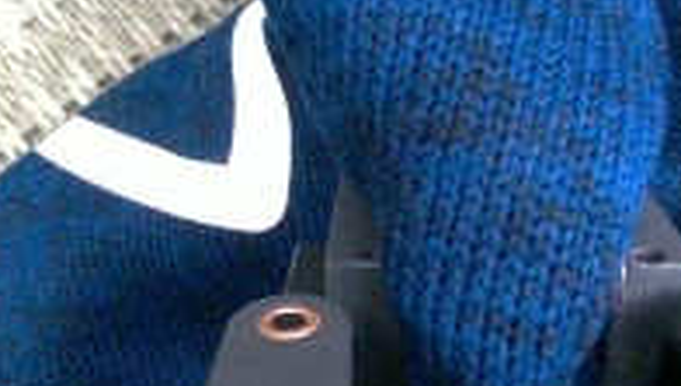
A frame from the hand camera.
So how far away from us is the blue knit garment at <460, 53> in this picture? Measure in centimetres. 7.9 centimetres
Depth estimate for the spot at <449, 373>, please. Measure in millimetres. 75 millimetres
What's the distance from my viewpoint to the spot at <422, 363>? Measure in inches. 3.0 inches
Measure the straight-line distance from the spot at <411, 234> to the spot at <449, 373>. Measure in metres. 0.014 metres
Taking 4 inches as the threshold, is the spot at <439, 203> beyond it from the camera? No
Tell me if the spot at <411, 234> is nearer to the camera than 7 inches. Yes
